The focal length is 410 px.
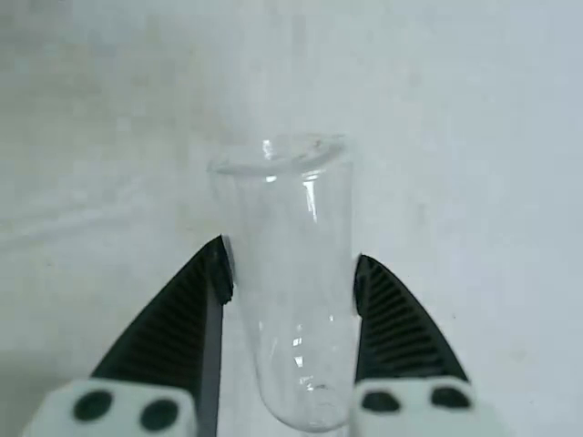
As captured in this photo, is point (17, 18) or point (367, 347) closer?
point (367, 347)

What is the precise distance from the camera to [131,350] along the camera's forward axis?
0.297ft

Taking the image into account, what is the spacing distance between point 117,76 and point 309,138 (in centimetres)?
9.5

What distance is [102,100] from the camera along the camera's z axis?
0.641 ft

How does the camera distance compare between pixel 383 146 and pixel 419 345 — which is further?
pixel 383 146

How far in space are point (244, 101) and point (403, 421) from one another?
164mm

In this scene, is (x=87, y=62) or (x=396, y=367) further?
(x=87, y=62)

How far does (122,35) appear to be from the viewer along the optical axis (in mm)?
189

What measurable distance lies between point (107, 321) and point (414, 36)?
21.5 cm

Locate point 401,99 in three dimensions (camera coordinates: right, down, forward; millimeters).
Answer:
(51, -59, 205)

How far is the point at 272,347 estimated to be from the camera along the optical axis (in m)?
0.179

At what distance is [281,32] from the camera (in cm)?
19.4

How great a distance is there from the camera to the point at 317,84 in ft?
0.657

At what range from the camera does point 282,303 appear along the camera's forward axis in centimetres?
17.4

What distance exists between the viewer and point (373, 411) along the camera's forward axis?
7.5 cm

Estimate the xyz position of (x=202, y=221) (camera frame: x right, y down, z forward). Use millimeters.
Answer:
(-50, 1, 212)

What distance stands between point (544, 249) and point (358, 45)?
152mm

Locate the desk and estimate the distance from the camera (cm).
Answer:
(474, 110), 21.0 cm

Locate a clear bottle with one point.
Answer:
(291, 209)
